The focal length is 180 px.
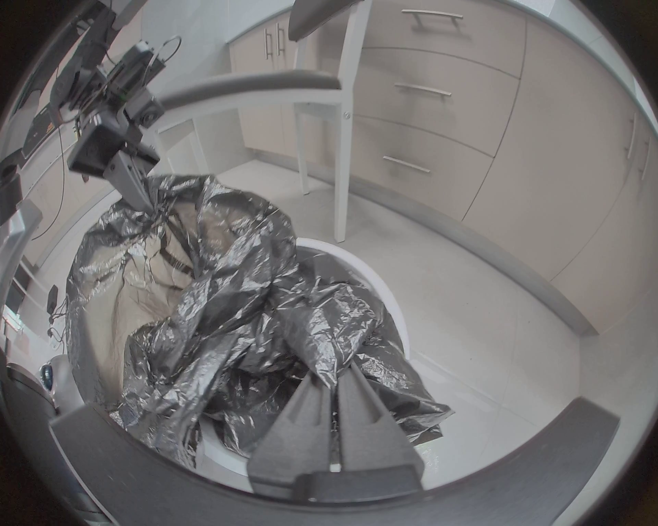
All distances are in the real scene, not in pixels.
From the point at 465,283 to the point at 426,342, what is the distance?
25.0 centimetres

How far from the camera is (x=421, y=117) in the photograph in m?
0.360

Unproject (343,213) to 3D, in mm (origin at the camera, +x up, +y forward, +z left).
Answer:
(136, 473, -41)

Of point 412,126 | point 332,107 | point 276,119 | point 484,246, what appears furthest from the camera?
point 276,119

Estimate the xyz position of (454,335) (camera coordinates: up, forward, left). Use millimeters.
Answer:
(-176, 360, -313)

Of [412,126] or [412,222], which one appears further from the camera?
[412,222]

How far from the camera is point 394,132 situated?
1.431 ft

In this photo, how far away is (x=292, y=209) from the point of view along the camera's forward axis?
2.180ft

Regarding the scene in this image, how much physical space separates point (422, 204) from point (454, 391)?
1.865 feet

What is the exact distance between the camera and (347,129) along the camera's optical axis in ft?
1.008

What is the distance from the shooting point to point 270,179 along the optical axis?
0.840 meters

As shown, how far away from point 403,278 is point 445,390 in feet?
0.971

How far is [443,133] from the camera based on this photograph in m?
0.350

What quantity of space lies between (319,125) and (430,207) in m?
0.516

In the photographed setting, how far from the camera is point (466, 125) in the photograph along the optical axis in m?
0.297

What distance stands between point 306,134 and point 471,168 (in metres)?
0.613

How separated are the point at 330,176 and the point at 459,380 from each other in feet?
2.813

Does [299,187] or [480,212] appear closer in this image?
[480,212]

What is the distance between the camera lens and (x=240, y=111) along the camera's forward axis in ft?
2.468

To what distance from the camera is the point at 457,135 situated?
330 mm

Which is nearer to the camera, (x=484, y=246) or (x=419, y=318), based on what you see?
(x=419, y=318)

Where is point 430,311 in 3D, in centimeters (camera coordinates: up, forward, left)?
(-12.2, 40.2, -26.1)

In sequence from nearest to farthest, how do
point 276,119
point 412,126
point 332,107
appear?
1. point 332,107
2. point 412,126
3. point 276,119
